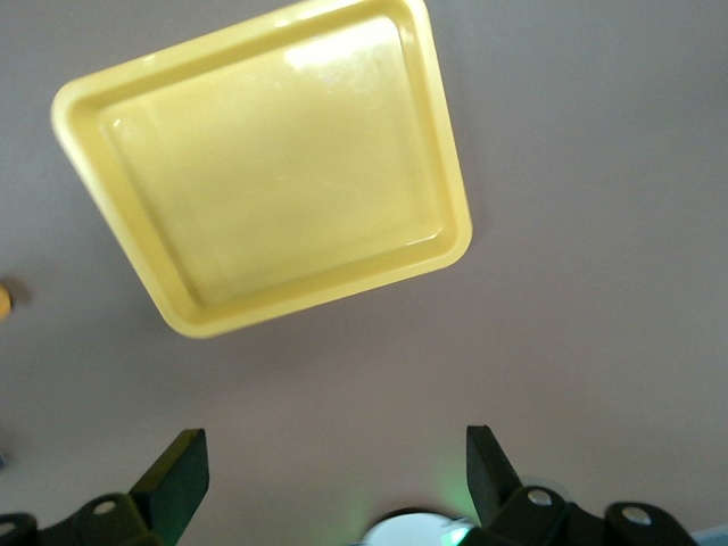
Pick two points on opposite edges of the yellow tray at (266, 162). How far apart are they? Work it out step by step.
Real span ~ 32.9 cm
Edges: (103, 214), (447, 112)
Span in the image = sqrt((447 - 103)**2 + (214 - 112)**2) = 359 px
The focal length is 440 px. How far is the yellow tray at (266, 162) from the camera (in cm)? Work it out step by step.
Distance = focal length * real span / span in the image = 440 * 32.9 / 359 = 40.3 cm
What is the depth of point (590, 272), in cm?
49.4
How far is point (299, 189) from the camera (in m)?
0.437
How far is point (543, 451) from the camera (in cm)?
61.1
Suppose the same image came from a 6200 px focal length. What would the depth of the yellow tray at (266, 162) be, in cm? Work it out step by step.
Distance = focal length * real span / span in the image = 6200 * 32.9 / 359 = 568.2 cm
